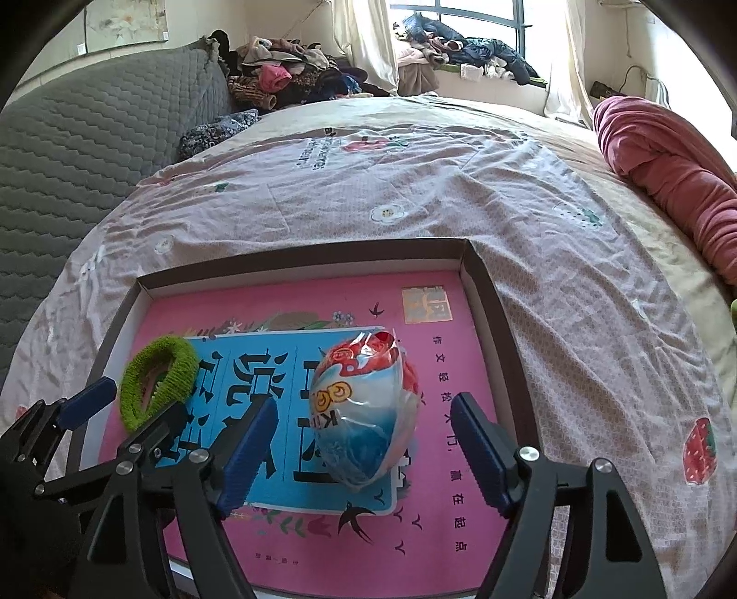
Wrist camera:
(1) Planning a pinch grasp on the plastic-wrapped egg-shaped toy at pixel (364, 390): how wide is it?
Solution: 48 millimetres
